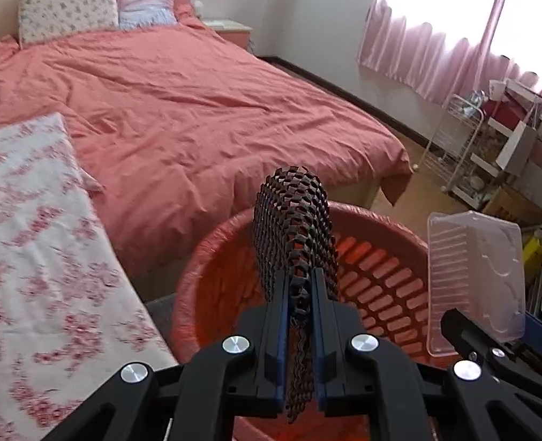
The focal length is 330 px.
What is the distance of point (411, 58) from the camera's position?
2046mm

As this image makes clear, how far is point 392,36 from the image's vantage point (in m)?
2.08

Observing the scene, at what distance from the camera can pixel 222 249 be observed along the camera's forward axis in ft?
0.96

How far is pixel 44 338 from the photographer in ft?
0.59

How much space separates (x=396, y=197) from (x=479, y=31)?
56.06 inches

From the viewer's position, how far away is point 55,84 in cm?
103.1

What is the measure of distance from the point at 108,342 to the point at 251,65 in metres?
1.54

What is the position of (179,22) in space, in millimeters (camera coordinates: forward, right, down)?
(1923, -662, -1343)

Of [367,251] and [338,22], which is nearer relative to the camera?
[367,251]

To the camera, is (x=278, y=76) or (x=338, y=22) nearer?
(x=278, y=76)

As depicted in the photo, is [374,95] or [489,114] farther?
[374,95]

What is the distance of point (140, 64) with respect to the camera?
1299mm

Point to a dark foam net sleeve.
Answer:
(295, 224)

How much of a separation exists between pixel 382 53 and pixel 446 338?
254.1cm

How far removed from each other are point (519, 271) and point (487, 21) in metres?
2.19

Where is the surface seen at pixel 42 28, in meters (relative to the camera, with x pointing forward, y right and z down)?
(1.349, -1.387, -1.076)

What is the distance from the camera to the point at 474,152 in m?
1.68

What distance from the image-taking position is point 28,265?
0.22 m
